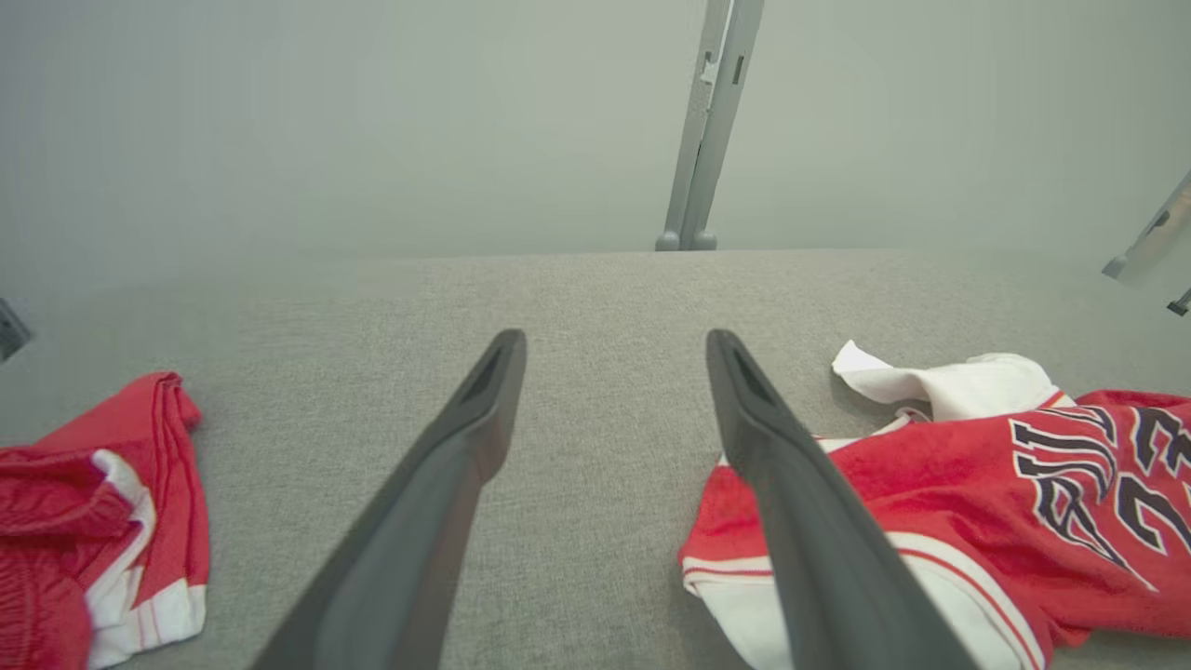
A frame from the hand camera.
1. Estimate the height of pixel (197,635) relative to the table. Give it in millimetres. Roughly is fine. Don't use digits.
zero millimetres
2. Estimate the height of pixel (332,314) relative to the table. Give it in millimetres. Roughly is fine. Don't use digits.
zero millimetres
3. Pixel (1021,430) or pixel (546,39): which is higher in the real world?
pixel (546,39)
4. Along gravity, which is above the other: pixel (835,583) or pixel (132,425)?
pixel (835,583)
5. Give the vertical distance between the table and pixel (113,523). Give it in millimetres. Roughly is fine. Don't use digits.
sixteen millimetres
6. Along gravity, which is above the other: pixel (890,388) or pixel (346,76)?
pixel (346,76)
